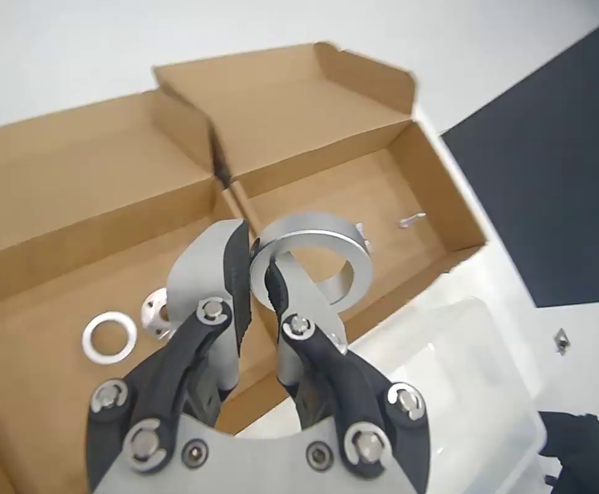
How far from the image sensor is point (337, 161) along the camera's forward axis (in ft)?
1.450

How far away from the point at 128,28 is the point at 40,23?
337 millimetres

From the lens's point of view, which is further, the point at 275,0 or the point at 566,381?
the point at 566,381

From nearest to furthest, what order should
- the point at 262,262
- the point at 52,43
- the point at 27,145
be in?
the point at 262,262
the point at 27,145
the point at 52,43

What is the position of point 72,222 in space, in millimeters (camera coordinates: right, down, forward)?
(-202, -23, 234)

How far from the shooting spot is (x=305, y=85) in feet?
1.705

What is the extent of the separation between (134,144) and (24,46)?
1187 mm

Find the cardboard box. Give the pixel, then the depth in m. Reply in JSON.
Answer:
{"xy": [58, 168], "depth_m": 0.304}

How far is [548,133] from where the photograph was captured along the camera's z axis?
0.940 metres

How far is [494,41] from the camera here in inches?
99.97

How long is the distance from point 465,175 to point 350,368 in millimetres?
1313

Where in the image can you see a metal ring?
(303, 226)

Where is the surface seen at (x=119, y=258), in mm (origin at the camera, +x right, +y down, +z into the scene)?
(-196, 13, 297)

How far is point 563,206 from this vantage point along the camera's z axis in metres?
0.985

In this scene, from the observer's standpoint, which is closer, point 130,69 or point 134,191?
point 134,191

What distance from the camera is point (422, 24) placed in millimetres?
2112

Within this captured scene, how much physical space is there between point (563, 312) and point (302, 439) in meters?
2.442

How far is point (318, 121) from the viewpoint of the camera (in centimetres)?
41.7

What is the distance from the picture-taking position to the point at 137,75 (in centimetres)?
110.0
